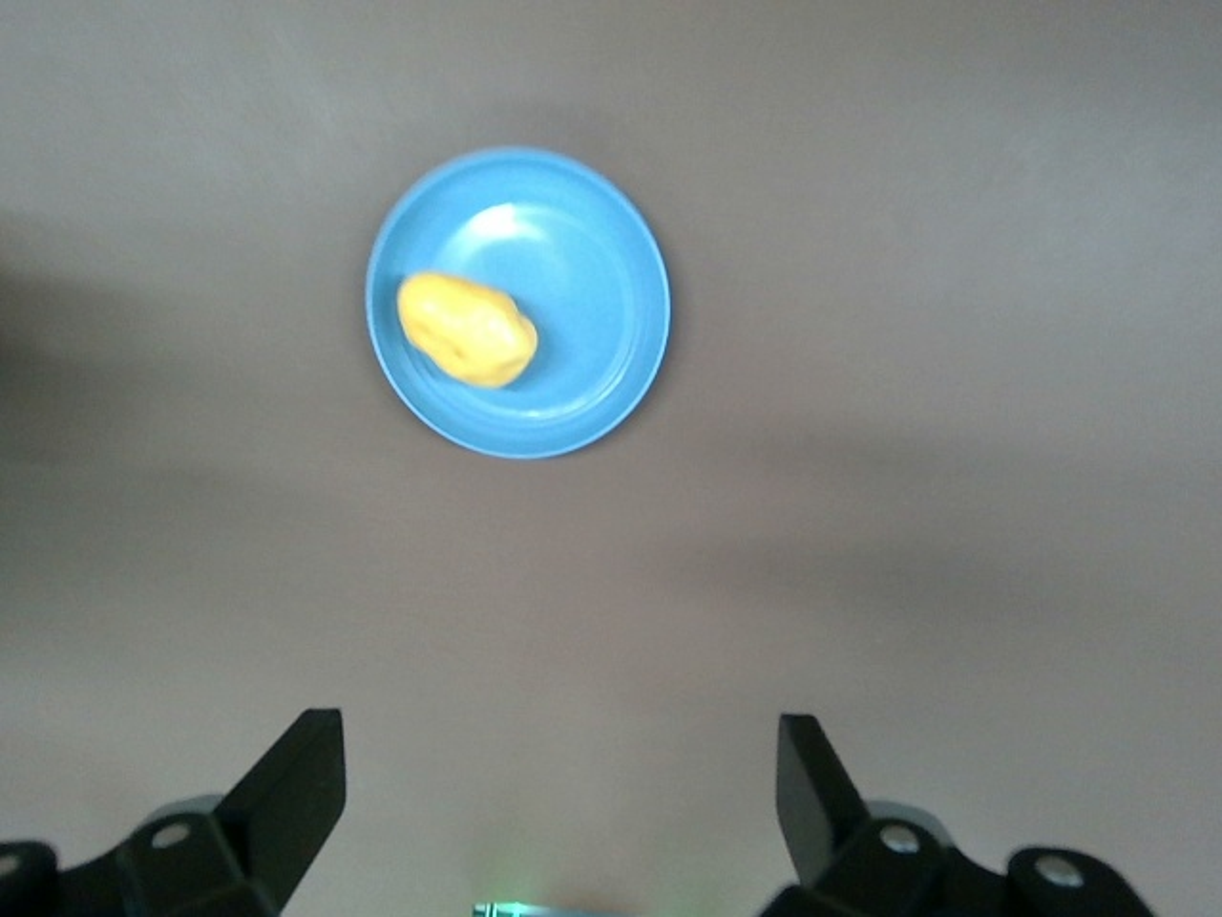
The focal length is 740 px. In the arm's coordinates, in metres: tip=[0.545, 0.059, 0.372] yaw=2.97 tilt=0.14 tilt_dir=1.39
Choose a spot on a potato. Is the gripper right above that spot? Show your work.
Potato: pixel (464, 331)
Where the gripper would land: (594, 415)
Offset right in the picture ≈ -0.077 m
Offset up in the picture ≈ 0.063 m
Picture right, in the arm's axes = (cos(yaw), sin(yaw)) = (cos(2.97), sin(2.97)) = (-0.985, 0.171)
Picture up, in the arm's axes = (-sin(yaw), cos(yaw)) = (-0.171, -0.985)
Move = offset right * picture right + offset up * picture up = -0.077 * (-0.985, 0.171) + 0.063 * (-0.171, -0.985) = (0.065, -0.075) m
New position = tip + move = (0.545, 0.059) + (0.065, -0.075) = (0.610, -0.016) m
Distance to move = sqrt(0.065^2 + (-0.075)^2) = 0.099 m
Lined up (within 0.02 m)? 0.099 >= 0.02, so no
